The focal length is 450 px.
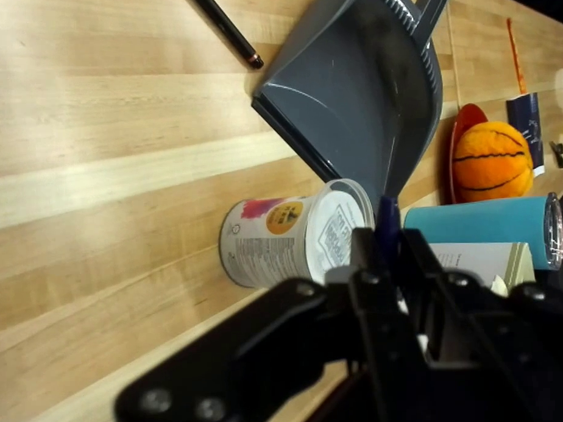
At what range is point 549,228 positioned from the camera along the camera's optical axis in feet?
1.596

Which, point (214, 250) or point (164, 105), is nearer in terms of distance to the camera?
point (164, 105)

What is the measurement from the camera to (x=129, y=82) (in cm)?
30.5

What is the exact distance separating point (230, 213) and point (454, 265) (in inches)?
10.70

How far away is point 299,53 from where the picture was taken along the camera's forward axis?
391 mm

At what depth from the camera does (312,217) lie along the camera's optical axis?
0.300m

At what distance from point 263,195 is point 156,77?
0.430 feet

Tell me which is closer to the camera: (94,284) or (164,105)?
(94,284)

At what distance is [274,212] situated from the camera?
32.9 cm

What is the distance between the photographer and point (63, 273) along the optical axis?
0.271 meters

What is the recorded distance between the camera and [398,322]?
98 mm

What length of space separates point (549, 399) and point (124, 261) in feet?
0.884

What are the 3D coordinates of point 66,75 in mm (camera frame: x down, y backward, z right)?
(-81, -276, -128)

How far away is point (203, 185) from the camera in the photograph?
13.67 inches

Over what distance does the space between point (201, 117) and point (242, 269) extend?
4.76 inches

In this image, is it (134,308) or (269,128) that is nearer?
(134,308)

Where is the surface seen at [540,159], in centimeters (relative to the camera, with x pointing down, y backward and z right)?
(-13.8, -116.3, 69.9)

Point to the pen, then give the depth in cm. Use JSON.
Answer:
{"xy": [389, 219], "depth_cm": 15.9}
